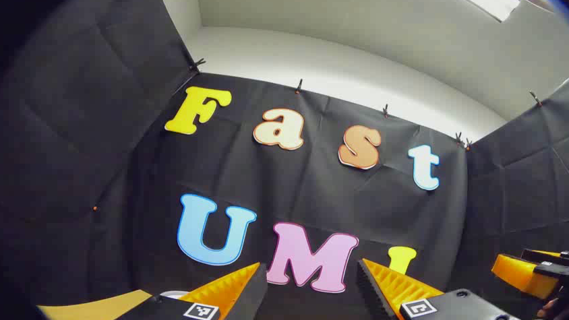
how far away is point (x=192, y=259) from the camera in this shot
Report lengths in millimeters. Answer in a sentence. The distance from the camera to point (x=192, y=259) is 664 millimeters.
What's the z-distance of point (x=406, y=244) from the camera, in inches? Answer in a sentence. Seen from the camera, point (x=406, y=244) lies at a depth of 27.9 inches.
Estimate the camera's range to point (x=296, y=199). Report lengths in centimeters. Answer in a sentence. Measured from the camera, point (x=296, y=199) is 75.1 centimeters away.
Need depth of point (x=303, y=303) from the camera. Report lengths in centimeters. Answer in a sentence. From the lens, point (x=303, y=303) is about 61.3 centimeters away.
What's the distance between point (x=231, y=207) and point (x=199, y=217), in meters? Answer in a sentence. Point (x=199, y=217) lies at a distance from point (x=231, y=207) of about 0.128 meters.
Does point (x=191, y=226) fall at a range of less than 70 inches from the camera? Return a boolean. true
